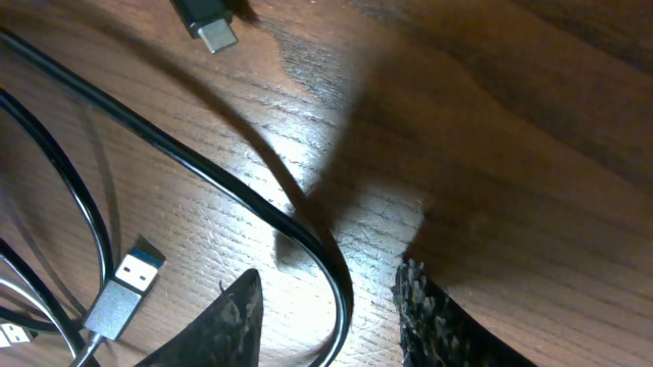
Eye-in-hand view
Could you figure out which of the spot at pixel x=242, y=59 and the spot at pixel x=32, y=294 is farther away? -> the spot at pixel x=32, y=294
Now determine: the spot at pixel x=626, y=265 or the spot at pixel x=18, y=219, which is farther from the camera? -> the spot at pixel x=18, y=219
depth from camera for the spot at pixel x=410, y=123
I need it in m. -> ~0.077m
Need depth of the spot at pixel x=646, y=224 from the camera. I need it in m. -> ~0.073m
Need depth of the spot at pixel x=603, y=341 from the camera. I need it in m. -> ~0.086m
